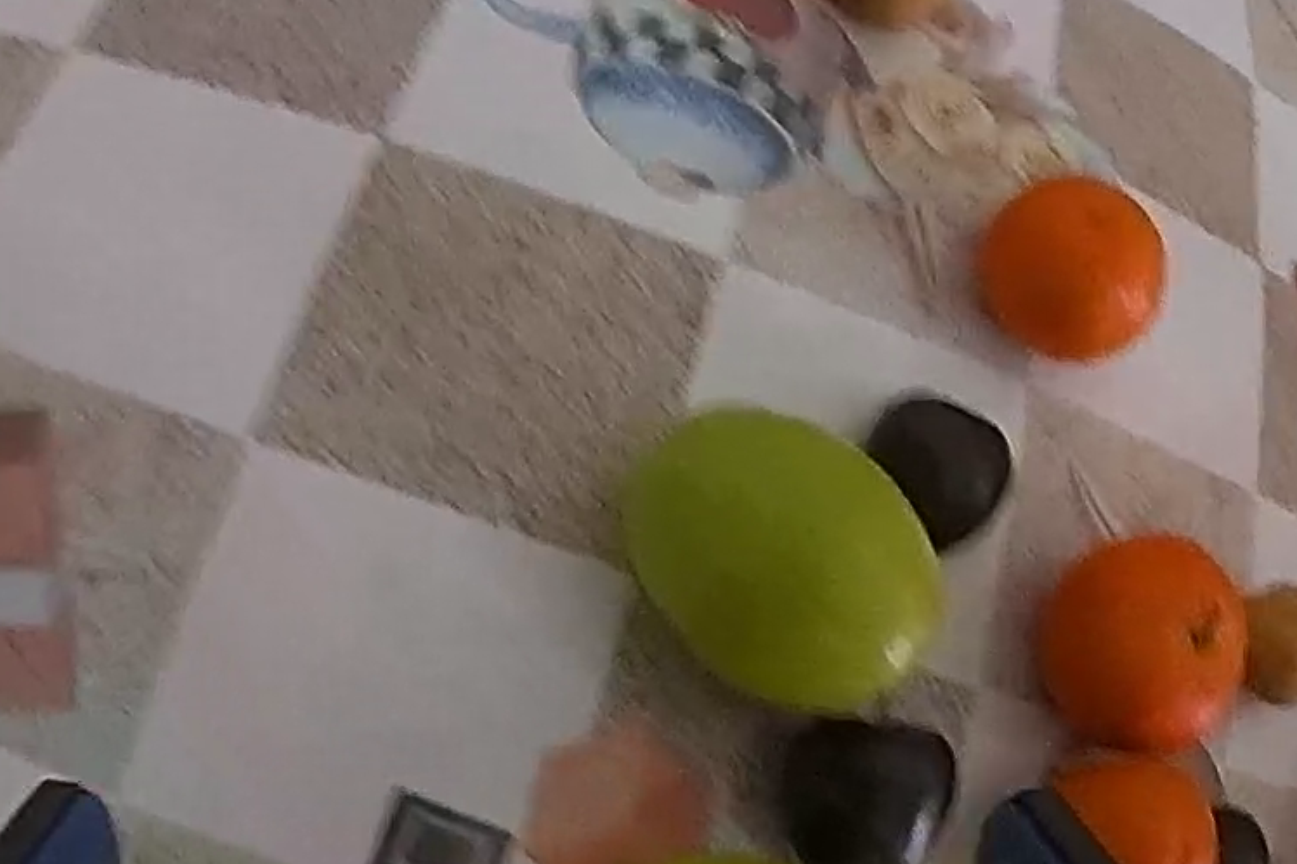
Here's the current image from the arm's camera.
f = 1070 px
1. Width across the green fruit near (777,547), please. Use centimeters.
4.9 cm
2. Find the distance between the small brown fruit near (1287,625) and the orange near (1075,257). Use centimeters.
8.5 cm
